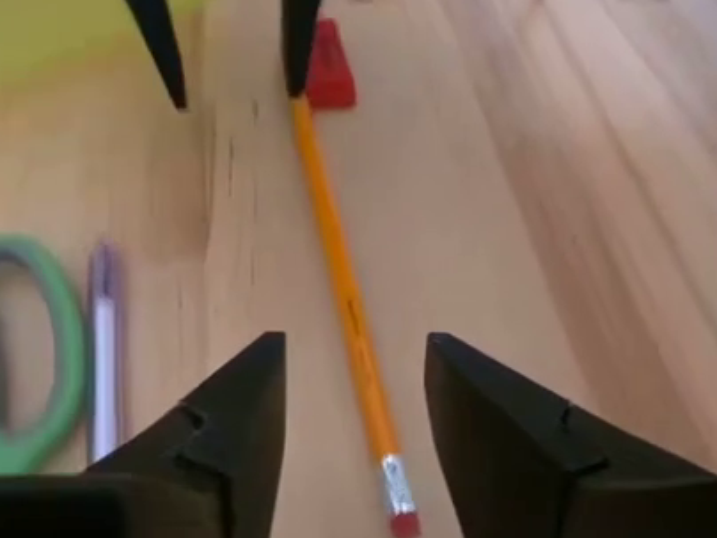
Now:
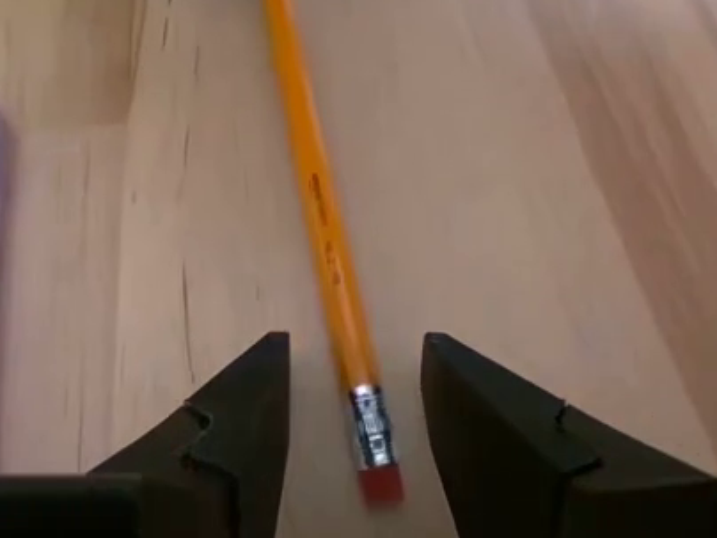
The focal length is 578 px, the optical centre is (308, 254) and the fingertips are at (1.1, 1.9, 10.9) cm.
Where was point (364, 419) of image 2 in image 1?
[391, 481]
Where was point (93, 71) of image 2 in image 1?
[178, 217]
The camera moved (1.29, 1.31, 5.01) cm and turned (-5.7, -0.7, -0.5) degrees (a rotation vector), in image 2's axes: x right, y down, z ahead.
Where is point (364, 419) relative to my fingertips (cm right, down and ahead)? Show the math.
Match in image 1: (391, 481)
Lens distortion: small
Without the rotation = (391, 481) rotated by (5.7, 0.7, 0.5) degrees = (394, 418)
Shift in x = 394 - 364 = 30 px
Pixels from centre = 394 - 308 = 86 px
Depth = (focal length · move right - pixels from centre · move ahead) / shift = (578 · 1.29 - 86 · 5.01) / 30 = (745.62 - 430.86) / 30 = 314.76 / 30 = 10.5 cm
Right of the camera = (x - centre x) · depth / focal length = (364 - 308) · 10.5 / 578 = 1.0 cm
Down from the camera = (y - centre y) · depth / focal length = (419 - 254) · 10.5 / 578 = 3.0 cm
Offset = (right, down, depth) - fingertips = (1.0, 3.0, 10.5) - (1.1, 1.9, 10.9) = (-0.1, 1.1, -0.4) cm
Between the fingers? yes
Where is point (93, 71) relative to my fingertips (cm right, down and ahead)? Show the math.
Match in image 1: (178, 217)
Lens distortion: small
Without the rotation = (178, 217) rotated by (5.7, 0.7, 0.5) degrees = (185, 158)
Shift in x = 185 - 93 = 92 px
Pixels from centre = 185 - 308 = -123 px
Depth = (focal length · move right - pixels from centre · move ahead) / shift = (578 · 1.29 - (-123) · 5.01) / 92 = (745.62 - (-616.23)) / 92 = 1361.85 / 92 = 14.8 cm
Right of the camera = (x - centre x) · depth / focal length = (93 - 308) · 14.8 / 578 = -5.5 cm
Down from the camera = (y - centre y) · depth / focal length = (71 - 254) · 14.8 / 578 = -4.7 cm
Offset = (right, down, depth) - fingertips = (-5.5, -4.7, 14.8) - (1.1, 1.9, 10.9) = (-6.6, -6.6, 3.9) cm
Between the fingers? no
